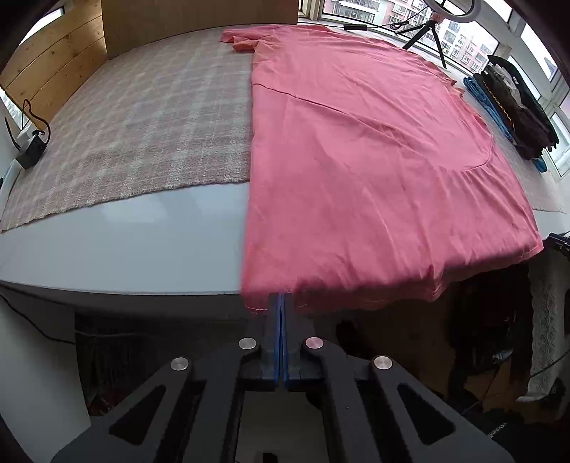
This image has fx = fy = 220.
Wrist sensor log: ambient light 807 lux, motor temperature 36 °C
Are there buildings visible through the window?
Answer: Yes, there are.
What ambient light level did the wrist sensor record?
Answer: 807 lux
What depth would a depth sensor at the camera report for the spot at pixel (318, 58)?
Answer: 24.8cm or so.
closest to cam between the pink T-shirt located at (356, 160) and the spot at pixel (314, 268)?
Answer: I'd say the spot at pixel (314, 268).
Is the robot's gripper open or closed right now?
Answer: It's closed.
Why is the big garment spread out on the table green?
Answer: It isn't green; it's pink.
